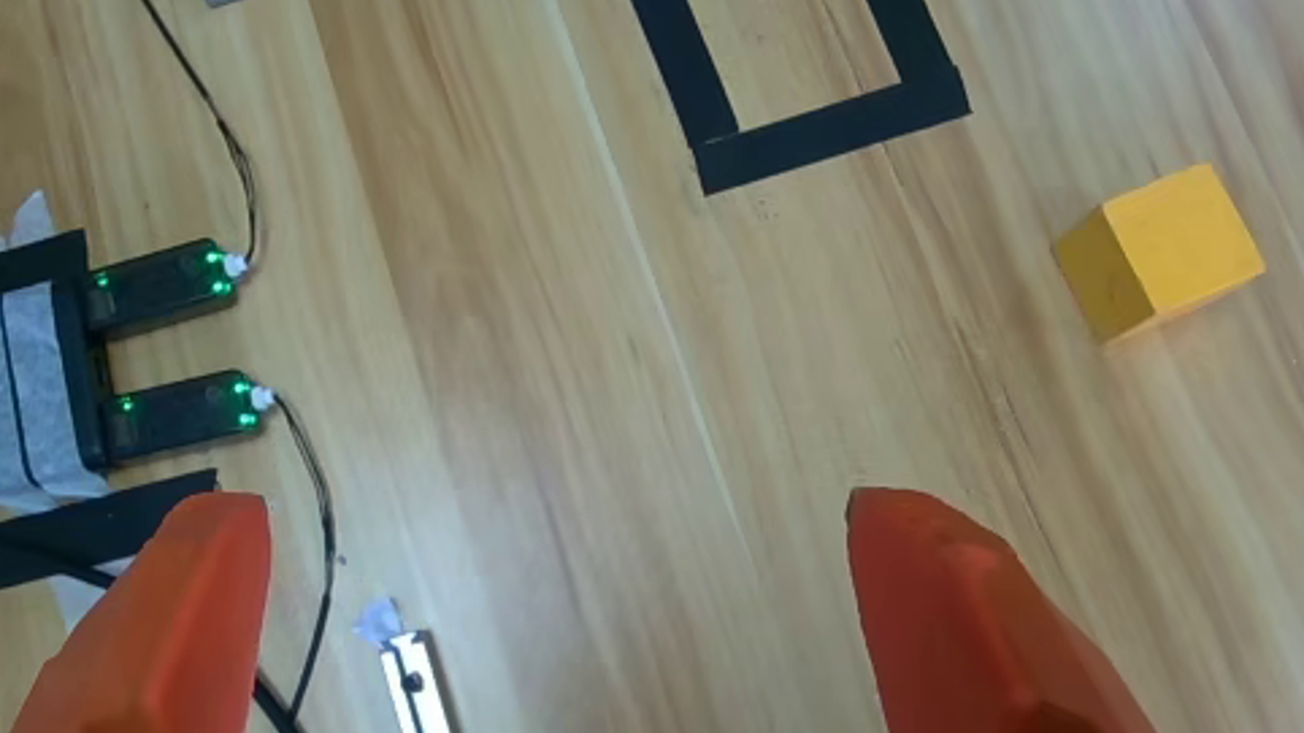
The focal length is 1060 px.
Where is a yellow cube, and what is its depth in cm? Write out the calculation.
Location: (1164, 244)
Edges: (1128, 195), (1184, 309)
Span in the image = √((1184 − 1128)² + (309 − 195)²) = 127 px
Real span ≈ 4.0 cm
Depth = focal length × real span ÷ span in the image = 1060 × 4.0 ÷ 127 = 33.4 cm
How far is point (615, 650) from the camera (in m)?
0.366
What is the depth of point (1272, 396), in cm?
36.1
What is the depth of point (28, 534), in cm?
38.6
